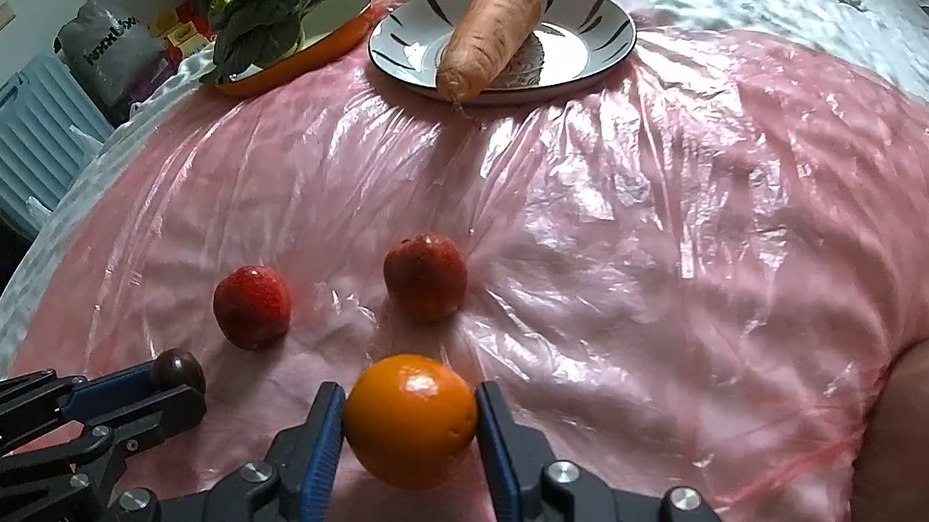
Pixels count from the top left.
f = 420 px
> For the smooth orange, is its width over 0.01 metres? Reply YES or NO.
YES
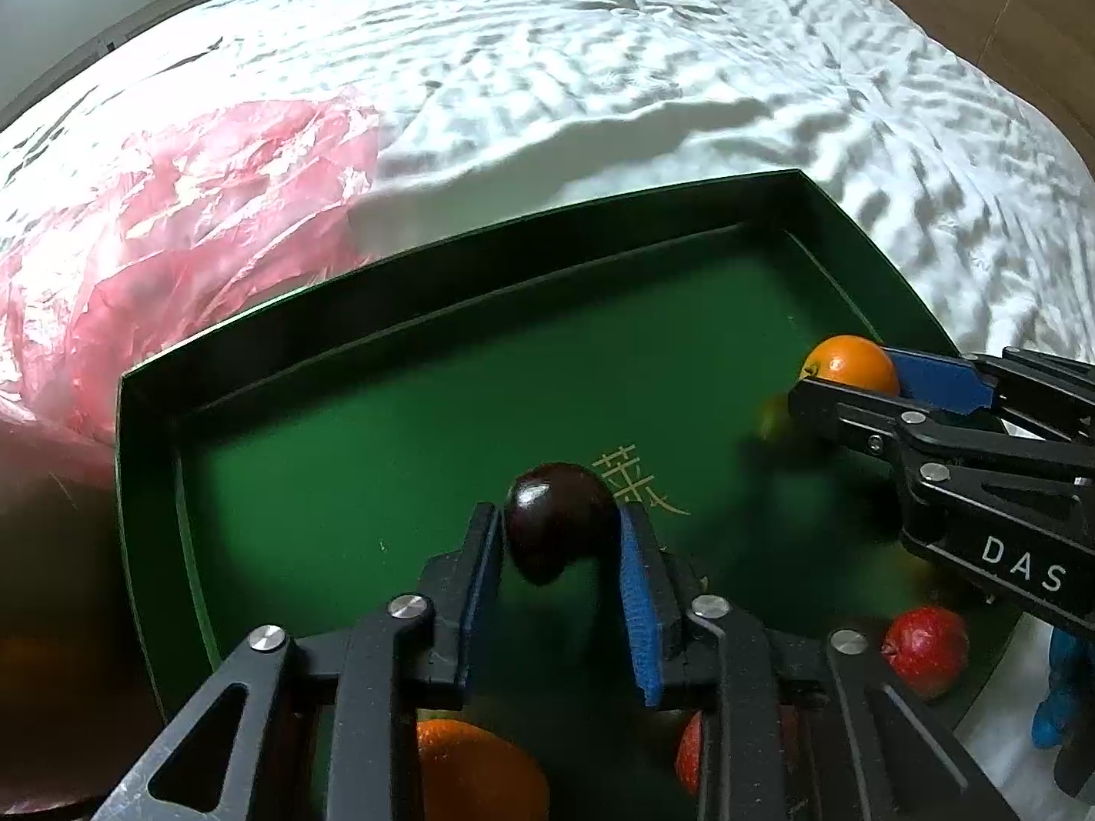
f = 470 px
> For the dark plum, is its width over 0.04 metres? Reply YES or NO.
NO
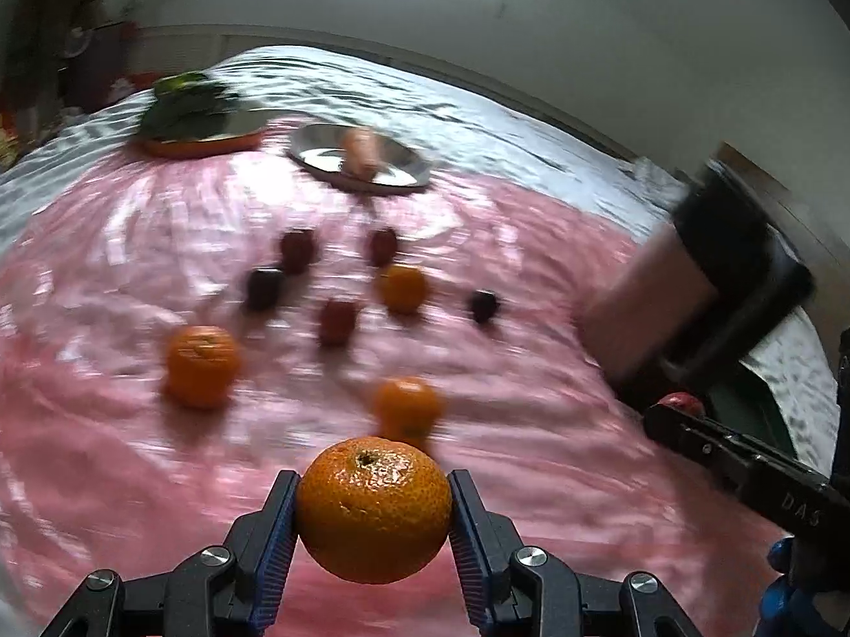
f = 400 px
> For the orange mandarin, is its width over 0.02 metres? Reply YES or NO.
YES
